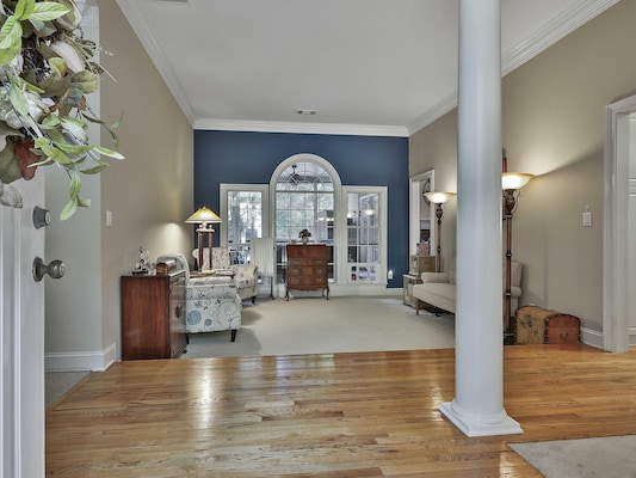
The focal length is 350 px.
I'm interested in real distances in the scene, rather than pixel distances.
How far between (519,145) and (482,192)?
8.71 feet

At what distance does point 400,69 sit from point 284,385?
391 cm

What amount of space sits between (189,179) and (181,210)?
787 mm

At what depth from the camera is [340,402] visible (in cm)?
204

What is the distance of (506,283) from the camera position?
377cm

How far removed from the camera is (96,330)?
2418 millimetres

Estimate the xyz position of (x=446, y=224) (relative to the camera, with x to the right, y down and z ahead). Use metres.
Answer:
(2.01, -0.23, 5.62)

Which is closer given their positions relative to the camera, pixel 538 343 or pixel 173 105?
pixel 538 343

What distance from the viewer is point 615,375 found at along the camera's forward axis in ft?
8.20

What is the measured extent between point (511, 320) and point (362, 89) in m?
3.46

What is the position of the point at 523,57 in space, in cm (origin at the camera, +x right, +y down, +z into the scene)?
(219, -194, 387)

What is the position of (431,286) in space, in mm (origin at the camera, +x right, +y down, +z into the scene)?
(1484, 623, 4728)

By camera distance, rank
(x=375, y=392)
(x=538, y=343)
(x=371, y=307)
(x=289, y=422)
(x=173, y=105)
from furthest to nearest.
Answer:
(x=371, y=307), (x=173, y=105), (x=538, y=343), (x=375, y=392), (x=289, y=422)

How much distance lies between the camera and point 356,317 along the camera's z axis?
15.9 feet

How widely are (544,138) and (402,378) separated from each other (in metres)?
2.84

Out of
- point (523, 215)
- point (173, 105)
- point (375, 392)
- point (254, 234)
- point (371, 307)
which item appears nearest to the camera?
point (375, 392)

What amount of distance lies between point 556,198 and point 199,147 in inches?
209

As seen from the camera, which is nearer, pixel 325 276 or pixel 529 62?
pixel 529 62

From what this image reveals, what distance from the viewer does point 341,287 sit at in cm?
655

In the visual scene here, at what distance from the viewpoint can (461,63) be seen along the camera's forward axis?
1899mm

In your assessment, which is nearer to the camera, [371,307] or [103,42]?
[103,42]

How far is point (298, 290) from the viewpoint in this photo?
6228mm

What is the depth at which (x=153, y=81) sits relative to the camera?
3.71 meters
